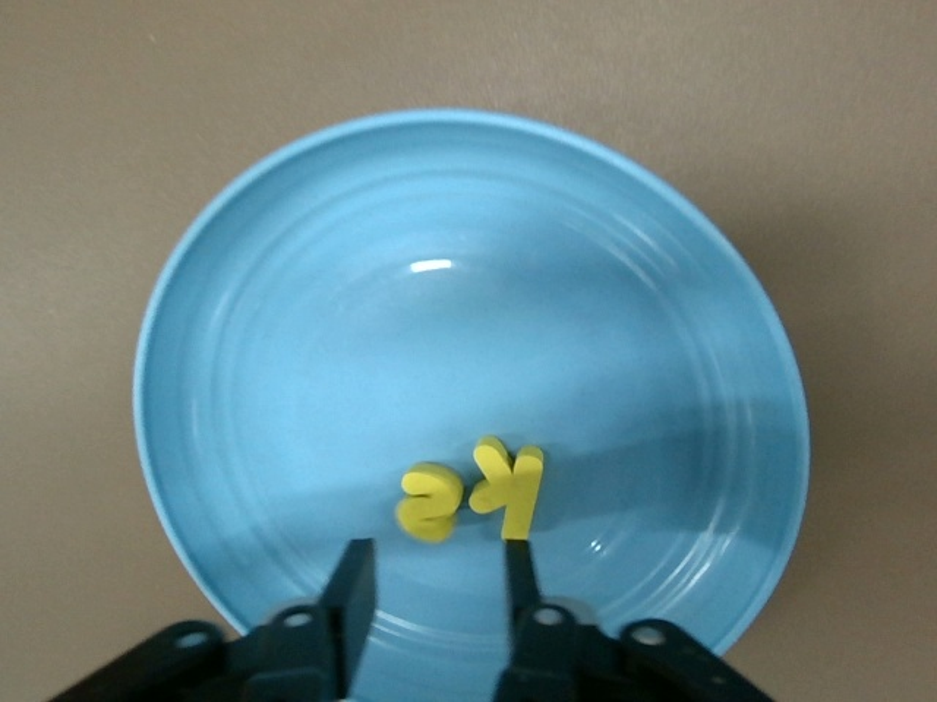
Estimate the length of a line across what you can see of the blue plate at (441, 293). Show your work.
Actual size ≈ 19.1 cm
Edge pixels: (142, 468), (784, 336)
Apparent size = √((784 − 142)² + (468 − 336)²) = 655 px
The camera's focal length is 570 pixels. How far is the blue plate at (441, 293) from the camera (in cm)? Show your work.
Depth = focal length × actual size / apparent size = 570 × 19.1 / 655 = 16.6 cm
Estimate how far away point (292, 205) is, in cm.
16.0
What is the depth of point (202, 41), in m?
0.168
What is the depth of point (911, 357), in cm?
16.1
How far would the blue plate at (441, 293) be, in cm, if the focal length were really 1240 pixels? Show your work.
Depth = focal length × actual size / apparent size = 1240 × 19.1 / 655 = 36.2 cm
